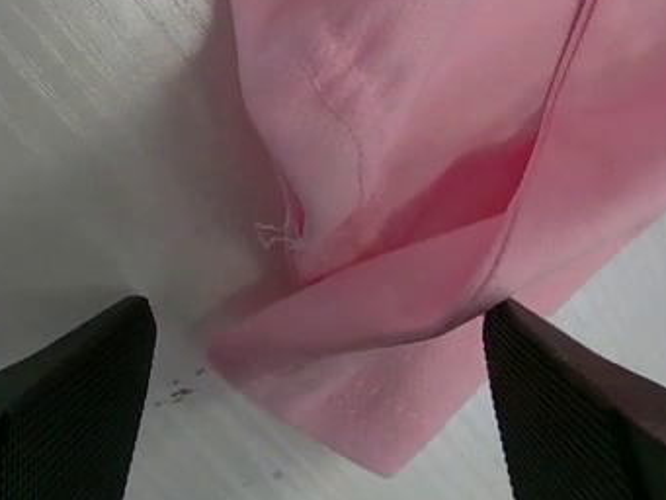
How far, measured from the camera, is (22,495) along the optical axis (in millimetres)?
86

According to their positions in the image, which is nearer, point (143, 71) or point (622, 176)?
point (143, 71)

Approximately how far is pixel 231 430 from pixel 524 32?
0.101 metres

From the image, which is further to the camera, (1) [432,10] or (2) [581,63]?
(2) [581,63]

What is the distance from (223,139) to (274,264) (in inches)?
1.08

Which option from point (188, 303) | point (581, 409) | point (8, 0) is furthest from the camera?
point (188, 303)

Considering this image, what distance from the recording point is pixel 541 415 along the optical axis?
4.36 inches

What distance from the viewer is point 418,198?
0.499 ft

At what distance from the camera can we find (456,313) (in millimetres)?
148

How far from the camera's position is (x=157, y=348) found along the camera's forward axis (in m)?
0.150

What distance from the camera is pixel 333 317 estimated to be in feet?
0.485

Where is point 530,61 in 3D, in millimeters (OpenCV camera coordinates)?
(39, -37, 150)

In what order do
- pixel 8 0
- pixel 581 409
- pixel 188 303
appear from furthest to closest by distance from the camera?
pixel 188 303 > pixel 8 0 > pixel 581 409

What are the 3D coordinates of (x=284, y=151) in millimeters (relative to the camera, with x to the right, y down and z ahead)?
(-8, -17, 132)

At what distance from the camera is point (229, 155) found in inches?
5.54

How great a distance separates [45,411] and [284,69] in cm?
6.5

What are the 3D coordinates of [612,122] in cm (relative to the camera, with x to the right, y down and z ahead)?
(5.9, -2.7, 16.0)

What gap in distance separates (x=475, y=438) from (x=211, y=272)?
0.083 m

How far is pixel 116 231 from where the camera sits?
0.456ft

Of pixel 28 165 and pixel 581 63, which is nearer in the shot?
pixel 28 165

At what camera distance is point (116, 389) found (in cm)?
12.3

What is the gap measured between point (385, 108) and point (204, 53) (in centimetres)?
3.3

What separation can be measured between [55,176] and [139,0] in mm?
33
